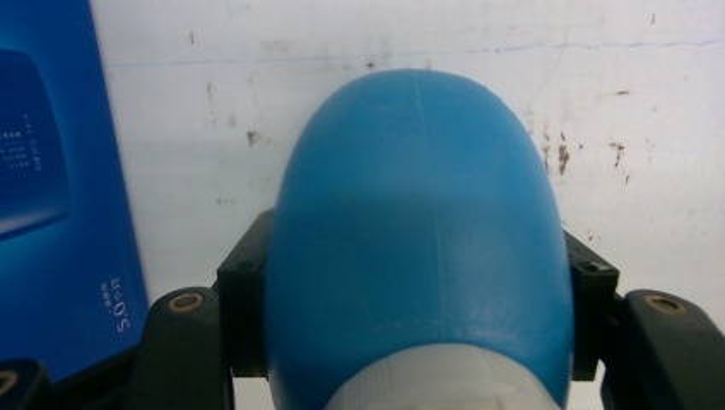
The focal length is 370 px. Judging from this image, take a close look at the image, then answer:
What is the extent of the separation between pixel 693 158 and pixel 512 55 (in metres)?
0.131

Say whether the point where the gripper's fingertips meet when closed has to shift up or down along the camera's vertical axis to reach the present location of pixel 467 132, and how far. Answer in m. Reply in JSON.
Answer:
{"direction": "up", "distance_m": 0.023}

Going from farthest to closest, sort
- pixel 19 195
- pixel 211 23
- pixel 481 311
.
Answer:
pixel 211 23, pixel 19 195, pixel 481 311

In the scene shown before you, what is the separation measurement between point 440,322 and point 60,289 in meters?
0.175

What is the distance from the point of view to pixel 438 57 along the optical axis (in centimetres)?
20.0

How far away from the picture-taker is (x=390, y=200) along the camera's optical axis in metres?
0.072

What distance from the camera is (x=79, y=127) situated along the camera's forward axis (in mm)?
174

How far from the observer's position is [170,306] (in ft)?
0.229

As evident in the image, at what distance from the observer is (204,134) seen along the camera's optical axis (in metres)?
0.206

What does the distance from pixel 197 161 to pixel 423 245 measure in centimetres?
17.8

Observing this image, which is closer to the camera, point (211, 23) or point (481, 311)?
point (481, 311)

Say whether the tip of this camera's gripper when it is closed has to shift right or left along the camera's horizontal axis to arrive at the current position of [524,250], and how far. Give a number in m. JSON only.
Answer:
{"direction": "right", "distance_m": 0.022}

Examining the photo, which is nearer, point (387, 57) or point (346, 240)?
point (346, 240)

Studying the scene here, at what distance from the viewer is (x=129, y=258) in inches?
8.31

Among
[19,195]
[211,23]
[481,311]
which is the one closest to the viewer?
[481,311]

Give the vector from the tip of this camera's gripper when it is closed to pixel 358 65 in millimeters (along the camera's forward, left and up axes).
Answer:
(86, 12, 83)

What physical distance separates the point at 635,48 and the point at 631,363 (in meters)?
0.208

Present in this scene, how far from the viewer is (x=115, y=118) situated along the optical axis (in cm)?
20.1

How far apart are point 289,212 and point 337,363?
31 mm

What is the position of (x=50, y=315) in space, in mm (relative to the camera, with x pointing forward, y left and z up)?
(155, 131, -46)

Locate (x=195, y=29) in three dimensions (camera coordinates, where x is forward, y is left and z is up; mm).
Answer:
(191, 87, 91)

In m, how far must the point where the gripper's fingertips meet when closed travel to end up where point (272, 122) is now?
0.122

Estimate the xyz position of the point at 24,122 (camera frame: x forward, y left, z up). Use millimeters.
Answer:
(145, 133, 33)

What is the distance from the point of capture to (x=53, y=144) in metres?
0.158

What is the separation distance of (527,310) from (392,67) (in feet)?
0.533

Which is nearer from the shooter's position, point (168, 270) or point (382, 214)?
point (382, 214)

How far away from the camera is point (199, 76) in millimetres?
197
